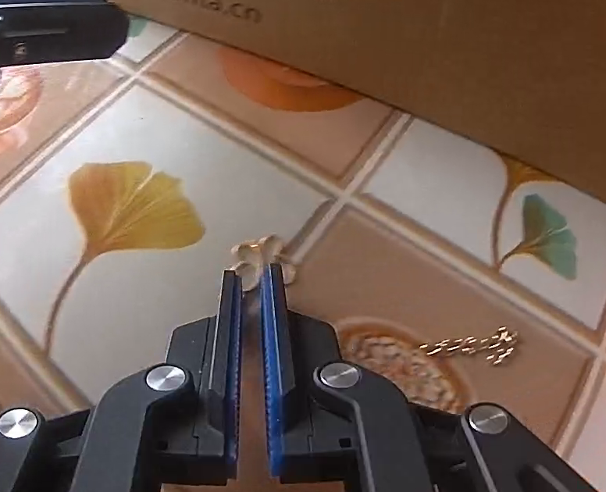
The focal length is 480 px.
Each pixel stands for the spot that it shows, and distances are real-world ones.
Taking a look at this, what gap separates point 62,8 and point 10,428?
5.33 inches

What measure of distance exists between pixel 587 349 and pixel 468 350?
46 mm

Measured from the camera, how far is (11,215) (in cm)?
16.6

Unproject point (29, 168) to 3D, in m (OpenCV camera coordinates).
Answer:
(-0.115, -0.030, 0.177)

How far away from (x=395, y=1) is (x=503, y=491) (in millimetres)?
146

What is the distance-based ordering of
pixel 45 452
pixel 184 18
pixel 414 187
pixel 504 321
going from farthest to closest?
pixel 184 18
pixel 414 187
pixel 504 321
pixel 45 452

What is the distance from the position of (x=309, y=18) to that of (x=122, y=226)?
107 millimetres

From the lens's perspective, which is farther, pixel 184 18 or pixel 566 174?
pixel 184 18

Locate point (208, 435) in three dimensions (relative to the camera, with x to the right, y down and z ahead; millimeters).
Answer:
(-15, 33, 76)

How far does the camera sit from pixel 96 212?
16.9 centimetres

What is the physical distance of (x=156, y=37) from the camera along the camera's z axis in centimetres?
21.1

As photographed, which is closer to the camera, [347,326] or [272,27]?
[347,326]

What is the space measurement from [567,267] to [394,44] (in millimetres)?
105

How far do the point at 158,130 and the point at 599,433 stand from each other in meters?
0.203

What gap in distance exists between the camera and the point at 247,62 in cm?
20.3

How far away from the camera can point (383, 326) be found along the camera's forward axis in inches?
5.96

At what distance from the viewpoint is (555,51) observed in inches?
5.11

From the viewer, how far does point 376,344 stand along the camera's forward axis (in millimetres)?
148

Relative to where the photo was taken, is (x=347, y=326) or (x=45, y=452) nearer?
(x=45, y=452)

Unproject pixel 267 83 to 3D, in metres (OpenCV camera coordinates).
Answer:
(-0.015, -0.069, 0.198)

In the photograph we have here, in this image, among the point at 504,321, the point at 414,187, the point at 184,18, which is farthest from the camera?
the point at 184,18

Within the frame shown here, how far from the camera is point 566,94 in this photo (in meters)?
0.141

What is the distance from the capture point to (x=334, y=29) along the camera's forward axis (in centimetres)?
17.0
